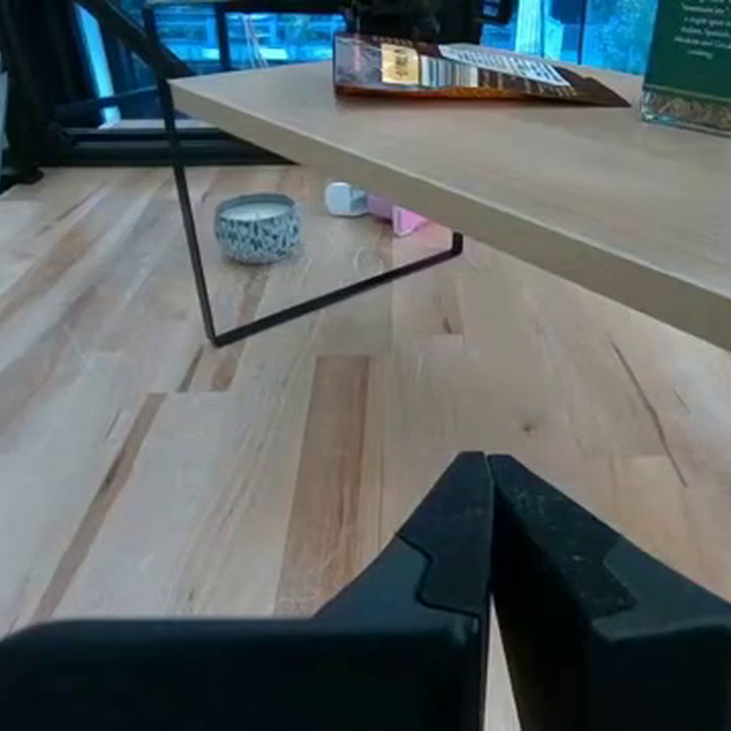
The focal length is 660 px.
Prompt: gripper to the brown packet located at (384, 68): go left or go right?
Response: left

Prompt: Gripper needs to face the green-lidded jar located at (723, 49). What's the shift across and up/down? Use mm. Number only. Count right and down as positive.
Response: 95, -81

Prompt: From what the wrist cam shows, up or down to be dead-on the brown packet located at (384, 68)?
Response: up

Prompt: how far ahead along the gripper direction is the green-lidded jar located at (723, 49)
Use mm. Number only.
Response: 164

